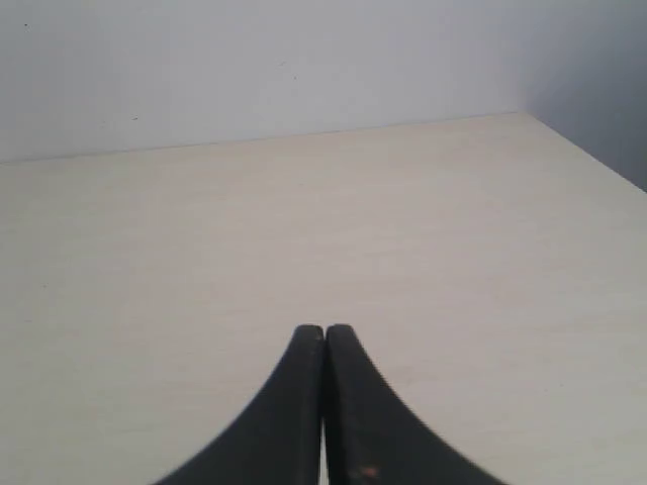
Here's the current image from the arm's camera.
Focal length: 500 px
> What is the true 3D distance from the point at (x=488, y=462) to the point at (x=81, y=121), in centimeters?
roughly 56.0 centimeters
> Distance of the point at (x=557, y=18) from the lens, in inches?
Estimated at 23.8 inches.
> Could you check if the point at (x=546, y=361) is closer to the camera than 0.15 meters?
no
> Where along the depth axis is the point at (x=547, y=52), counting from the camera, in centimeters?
It's about 63.0 centimeters away.
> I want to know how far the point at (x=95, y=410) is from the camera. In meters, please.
About 0.314 meters.
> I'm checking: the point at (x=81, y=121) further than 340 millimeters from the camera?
yes
